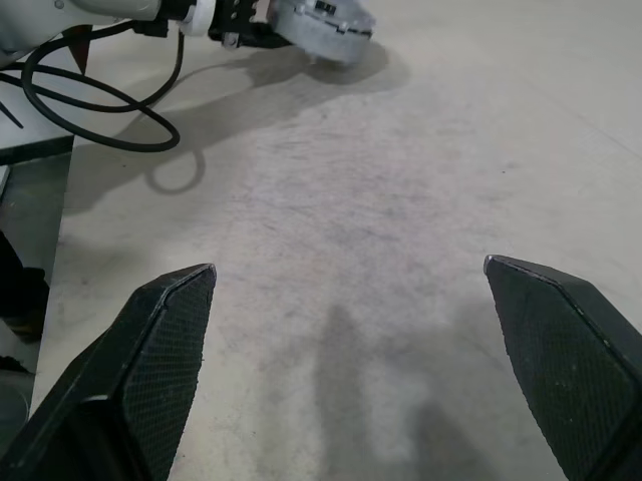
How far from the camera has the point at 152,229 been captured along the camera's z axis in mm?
251

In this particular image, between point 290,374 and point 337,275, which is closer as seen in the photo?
point 290,374

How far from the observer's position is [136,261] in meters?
0.234

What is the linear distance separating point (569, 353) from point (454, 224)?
0.585 ft

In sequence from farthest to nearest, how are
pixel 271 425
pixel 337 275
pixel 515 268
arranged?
pixel 337 275, pixel 271 425, pixel 515 268

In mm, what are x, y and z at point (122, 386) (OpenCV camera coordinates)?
(-28, 21, 57)

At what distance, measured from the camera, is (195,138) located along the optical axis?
31.4cm

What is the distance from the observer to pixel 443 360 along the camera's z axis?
0.180 metres

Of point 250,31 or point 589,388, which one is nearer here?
point 589,388

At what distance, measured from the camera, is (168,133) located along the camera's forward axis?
319 mm

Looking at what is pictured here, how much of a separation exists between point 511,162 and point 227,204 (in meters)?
0.200

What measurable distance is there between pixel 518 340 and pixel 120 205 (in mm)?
259

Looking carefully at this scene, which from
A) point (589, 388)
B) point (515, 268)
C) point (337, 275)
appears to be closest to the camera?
point (589, 388)

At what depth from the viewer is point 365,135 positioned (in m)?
0.308

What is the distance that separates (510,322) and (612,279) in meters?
0.161

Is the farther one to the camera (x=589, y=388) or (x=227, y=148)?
(x=227, y=148)

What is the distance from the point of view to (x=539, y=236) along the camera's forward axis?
0.754ft

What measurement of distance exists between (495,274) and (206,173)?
0.233 m

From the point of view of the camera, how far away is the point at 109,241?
0.809 ft

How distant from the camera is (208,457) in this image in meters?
0.160

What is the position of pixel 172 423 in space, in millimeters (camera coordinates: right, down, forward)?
(-27, 34, 72)

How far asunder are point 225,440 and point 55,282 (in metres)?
0.143

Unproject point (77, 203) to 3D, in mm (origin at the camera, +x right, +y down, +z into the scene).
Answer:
(-166, -25, 271)
